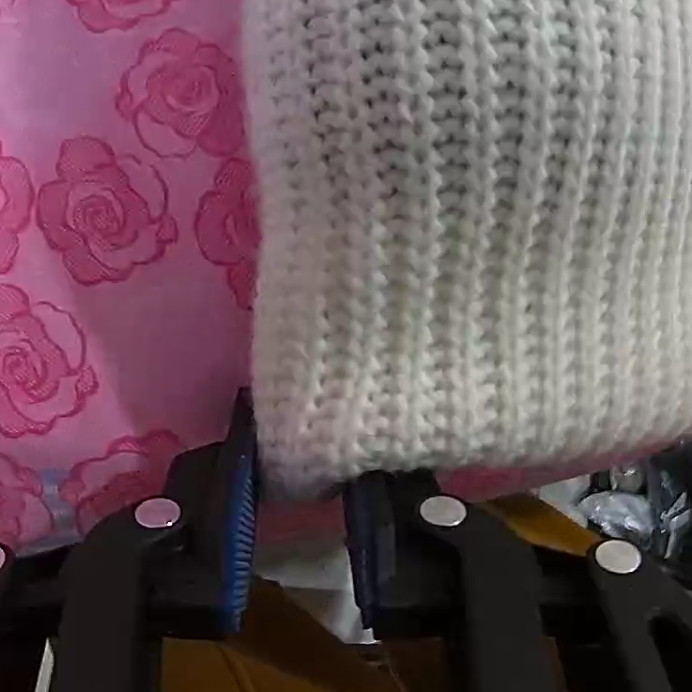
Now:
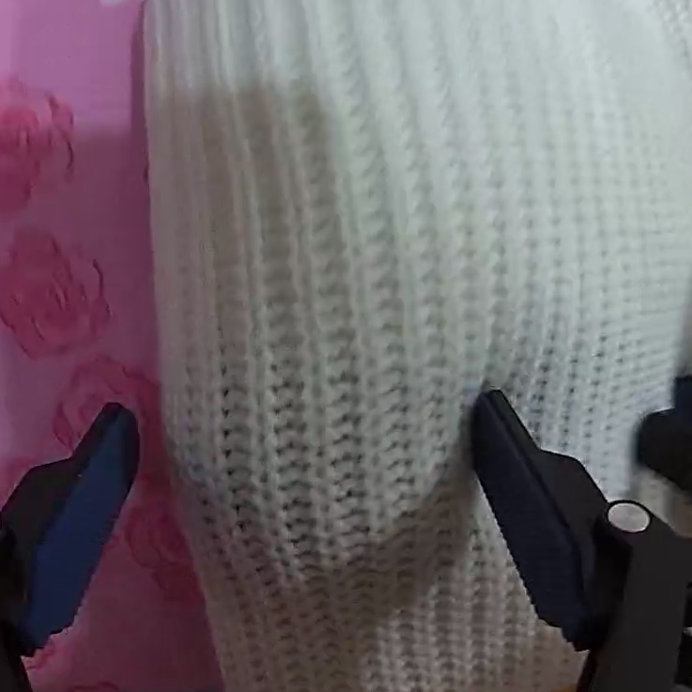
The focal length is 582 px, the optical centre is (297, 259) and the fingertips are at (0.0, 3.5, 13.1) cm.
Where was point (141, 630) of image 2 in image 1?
[210, 352]
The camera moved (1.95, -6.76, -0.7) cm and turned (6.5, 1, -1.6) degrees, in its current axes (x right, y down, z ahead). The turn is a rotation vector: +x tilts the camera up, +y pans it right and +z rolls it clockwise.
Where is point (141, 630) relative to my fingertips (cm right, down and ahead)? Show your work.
Same point in image 1: (210, 352)
Lens distortion: too large to triangulate
Depth by eye ≈ 13.3 cm
Right of the camera ≈ -4.3 cm
Down from the camera ≈ 10.3 cm
Offset = (right, down, depth) - fingertips = (-4.3, 10.3, 13.3) - (0.0, 3.5, 13.1) = (-4.3, 6.8, 0.2) cm
Between the fingers? no
